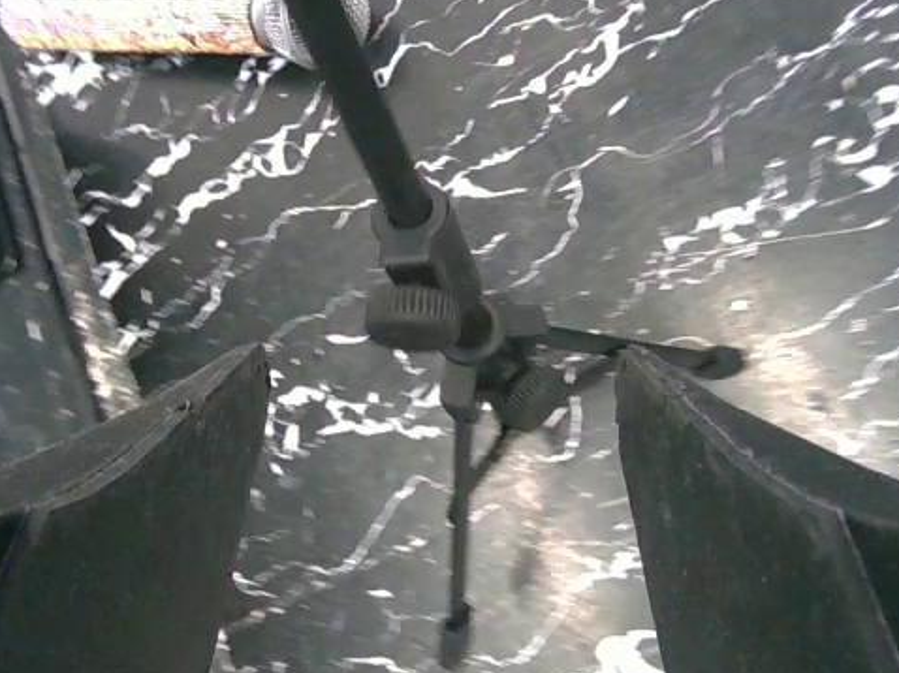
Question: Would shoving the microphone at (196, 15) rightward bring it closer to the middle of the picture?
Answer: yes

Question: If this image were spun half a turn, would the gripper appear left of the microphone?
Answer: yes

